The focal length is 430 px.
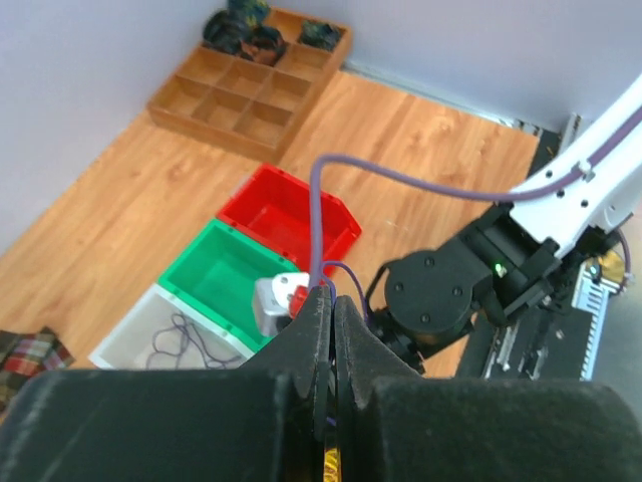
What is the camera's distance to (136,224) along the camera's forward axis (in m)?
0.72

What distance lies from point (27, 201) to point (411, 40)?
2.437ft

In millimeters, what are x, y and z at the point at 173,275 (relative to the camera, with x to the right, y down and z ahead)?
(-200, 47, 591)

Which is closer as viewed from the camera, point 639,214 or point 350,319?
point 350,319

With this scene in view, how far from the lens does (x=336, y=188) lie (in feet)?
2.43

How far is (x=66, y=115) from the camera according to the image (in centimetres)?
70.4

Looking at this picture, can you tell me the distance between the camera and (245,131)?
31.23 inches

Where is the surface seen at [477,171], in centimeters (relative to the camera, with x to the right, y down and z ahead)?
(27.5, -12.2, 75.0)

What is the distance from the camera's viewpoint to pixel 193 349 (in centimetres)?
60.9

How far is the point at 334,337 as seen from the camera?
0.343 ft

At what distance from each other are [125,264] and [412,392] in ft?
2.37

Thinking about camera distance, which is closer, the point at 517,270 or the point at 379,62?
the point at 517,270

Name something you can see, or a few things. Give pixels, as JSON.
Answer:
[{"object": "thin purple strand", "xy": [351, 273]}]

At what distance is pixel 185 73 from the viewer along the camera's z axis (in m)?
0.84

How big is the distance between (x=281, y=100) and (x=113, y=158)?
0.32m

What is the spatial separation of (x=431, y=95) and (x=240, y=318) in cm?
57.8

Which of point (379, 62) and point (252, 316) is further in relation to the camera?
point (379, 62)

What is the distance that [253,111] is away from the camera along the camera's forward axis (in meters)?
0.80
